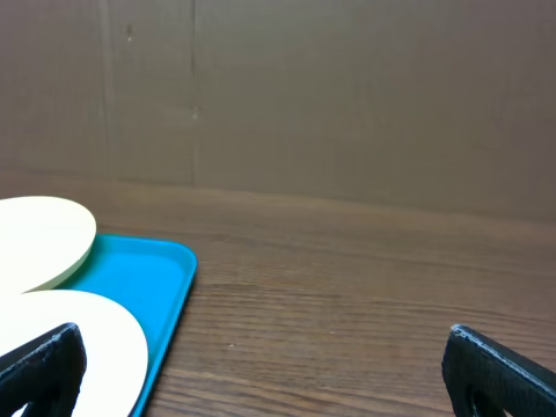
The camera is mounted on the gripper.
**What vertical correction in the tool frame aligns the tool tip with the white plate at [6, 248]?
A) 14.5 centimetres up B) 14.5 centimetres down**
B)

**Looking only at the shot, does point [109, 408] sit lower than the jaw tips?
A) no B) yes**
B)

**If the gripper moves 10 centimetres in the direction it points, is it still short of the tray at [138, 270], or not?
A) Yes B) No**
A)

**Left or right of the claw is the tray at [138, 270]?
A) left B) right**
A)

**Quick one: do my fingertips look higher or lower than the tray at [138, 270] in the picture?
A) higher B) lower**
B)

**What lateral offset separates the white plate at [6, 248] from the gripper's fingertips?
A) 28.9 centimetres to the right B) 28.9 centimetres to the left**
B)

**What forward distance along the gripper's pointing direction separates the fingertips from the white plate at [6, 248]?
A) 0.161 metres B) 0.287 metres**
B)

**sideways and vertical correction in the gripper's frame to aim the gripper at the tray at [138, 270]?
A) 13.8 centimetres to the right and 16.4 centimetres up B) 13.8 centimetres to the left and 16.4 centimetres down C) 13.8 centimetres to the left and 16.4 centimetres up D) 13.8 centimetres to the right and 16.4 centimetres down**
B)

